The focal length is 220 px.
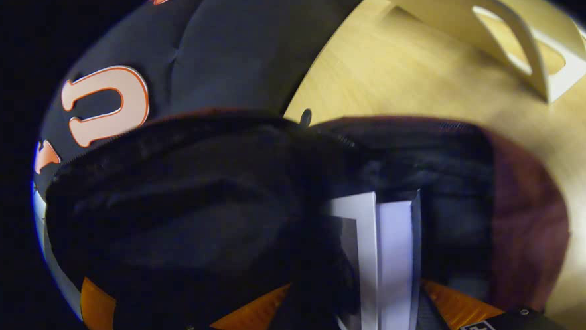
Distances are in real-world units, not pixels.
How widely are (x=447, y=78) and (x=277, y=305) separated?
269 mm

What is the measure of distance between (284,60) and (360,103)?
252 mm

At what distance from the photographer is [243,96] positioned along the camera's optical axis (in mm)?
487

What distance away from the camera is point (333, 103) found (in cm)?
37.0

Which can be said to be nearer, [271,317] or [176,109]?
[271,317]

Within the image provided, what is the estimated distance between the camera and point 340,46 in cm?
37.6

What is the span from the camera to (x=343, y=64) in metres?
0.355

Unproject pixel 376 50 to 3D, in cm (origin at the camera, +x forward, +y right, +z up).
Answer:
(27.5, 11.3, 21.0)

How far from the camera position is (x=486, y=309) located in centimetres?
4.6

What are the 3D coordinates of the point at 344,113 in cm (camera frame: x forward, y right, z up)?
(33.4, 8.0, 9.6)

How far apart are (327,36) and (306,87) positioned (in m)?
0.155

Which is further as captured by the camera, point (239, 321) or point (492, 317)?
point (239, 321)

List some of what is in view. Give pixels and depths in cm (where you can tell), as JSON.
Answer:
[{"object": "white book", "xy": [383, 277]}, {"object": "bookshelf", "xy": [516, 30]}, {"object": "wooden table", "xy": [423, 91], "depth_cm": 19.7}]

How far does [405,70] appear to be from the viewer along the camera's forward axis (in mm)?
222

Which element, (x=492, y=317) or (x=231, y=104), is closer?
(x=492, y=317)

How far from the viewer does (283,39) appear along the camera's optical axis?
15.20 inches

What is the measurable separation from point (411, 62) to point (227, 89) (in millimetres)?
372

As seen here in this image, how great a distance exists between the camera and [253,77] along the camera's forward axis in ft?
1.446
